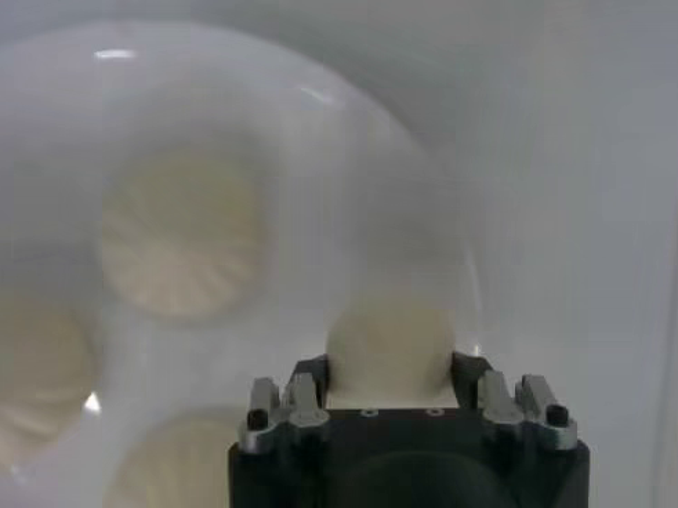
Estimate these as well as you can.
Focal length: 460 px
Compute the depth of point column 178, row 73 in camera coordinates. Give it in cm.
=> 22.8 centimetres.
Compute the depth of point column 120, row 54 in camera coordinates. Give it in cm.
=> 21.8 centimetres.
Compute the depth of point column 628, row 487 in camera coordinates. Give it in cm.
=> 33.7 centimetres.
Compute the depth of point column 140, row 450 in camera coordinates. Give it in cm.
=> 24.2 centimetres.
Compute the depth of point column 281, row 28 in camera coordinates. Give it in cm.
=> 25.8 centimetres.
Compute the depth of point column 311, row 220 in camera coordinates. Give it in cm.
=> 26.0 centimetres.
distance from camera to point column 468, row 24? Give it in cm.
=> 28.7 centimetres.
